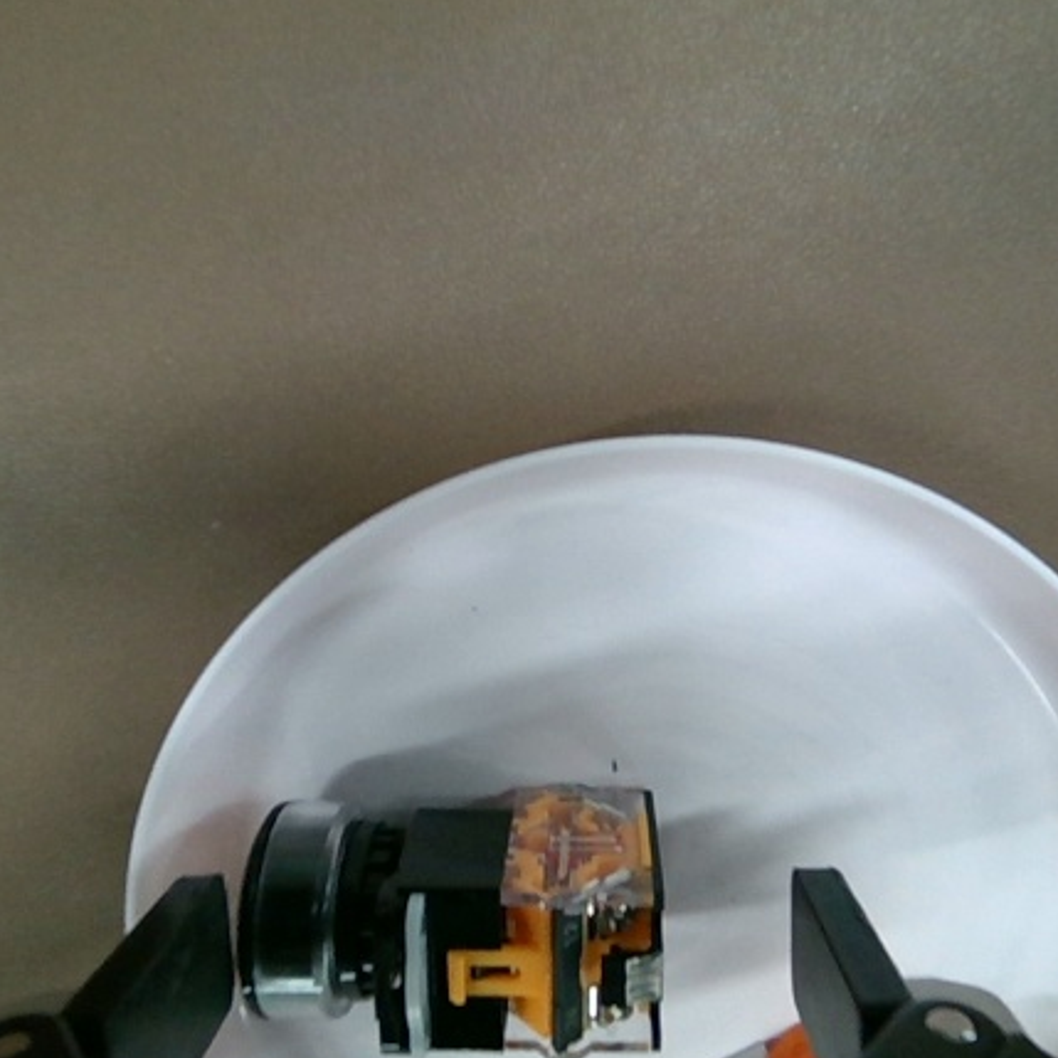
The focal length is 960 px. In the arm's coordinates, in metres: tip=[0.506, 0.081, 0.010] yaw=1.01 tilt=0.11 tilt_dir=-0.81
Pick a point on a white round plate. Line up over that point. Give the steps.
White round plate: pixel (768, 635)
Spot straight below the gripper: (509, 888)
Offset right in the picture: about 0.045 m
Offset up in the picture: about 0.040 m
Picture right, in the arm's axes = (cos(yaw), sin(yaw)) = (cos(1.01), sin(1.01)) = (0.532, 0.847)
Picture up, in the arm's axes = (-sin(yaw), cos(yaw)) = (-0.847, 0.532)
Move = offset right * picture right + offset up * picture up = 0.045 * (0.532, 0.847) + 0.040 * (-0.847, 0.532) = (-0.010, 0.059) m
Goal = tip + move = (0.506, 0.081) + (-0.010, 0.059) = (0.496, 0.140) m
Length of the move = sqrt((-0.010)^2 + 0.059^2) = 0.060 m
Lined up before moving (within 0.02 m)? 0.060 >= 0.02, so no
